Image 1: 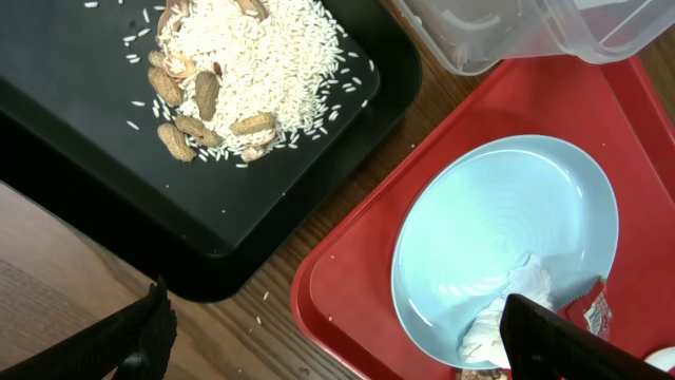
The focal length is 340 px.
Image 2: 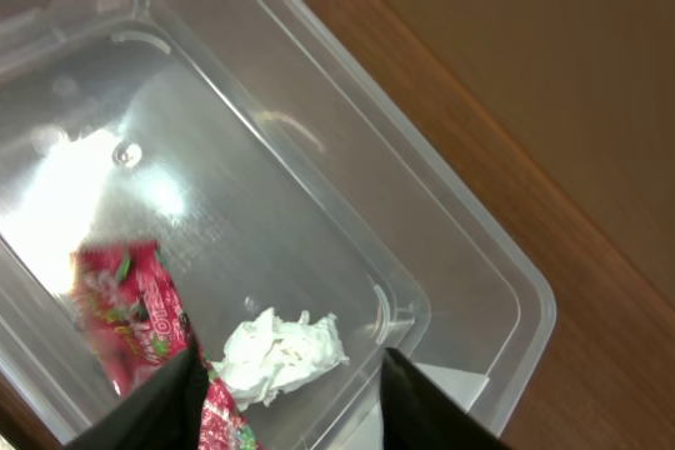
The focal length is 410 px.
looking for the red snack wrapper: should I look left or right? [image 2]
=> Left
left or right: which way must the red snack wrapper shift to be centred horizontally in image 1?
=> Left
